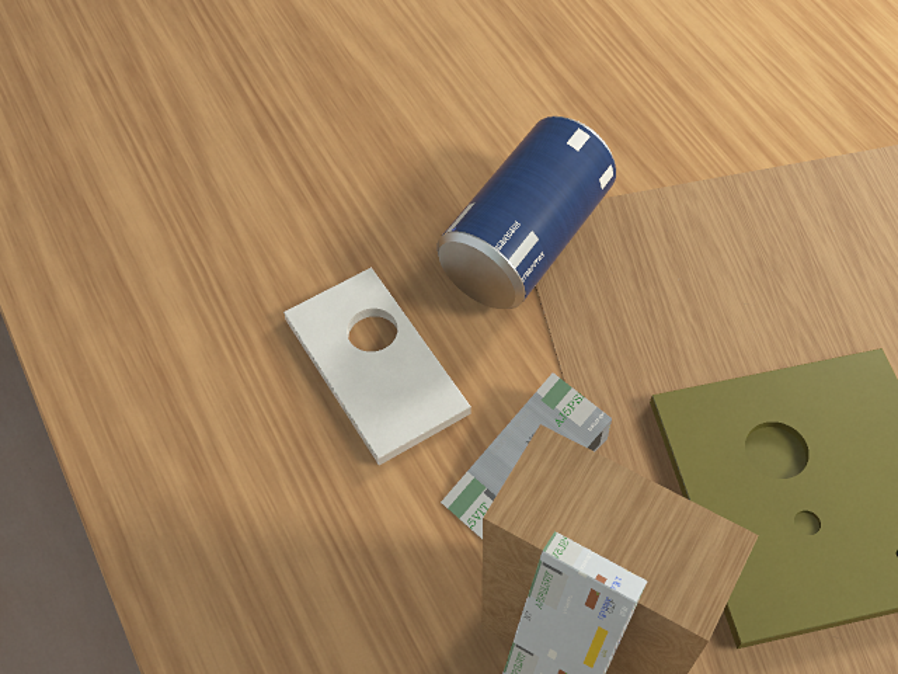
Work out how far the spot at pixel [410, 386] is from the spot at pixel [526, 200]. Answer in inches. 5.3
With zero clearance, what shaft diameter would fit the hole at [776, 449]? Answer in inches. 1.5
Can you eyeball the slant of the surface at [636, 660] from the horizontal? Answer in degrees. 90
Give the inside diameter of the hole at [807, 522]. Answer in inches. 0.6
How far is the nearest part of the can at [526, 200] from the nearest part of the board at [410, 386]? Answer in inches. 1.5
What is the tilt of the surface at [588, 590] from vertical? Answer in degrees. 17
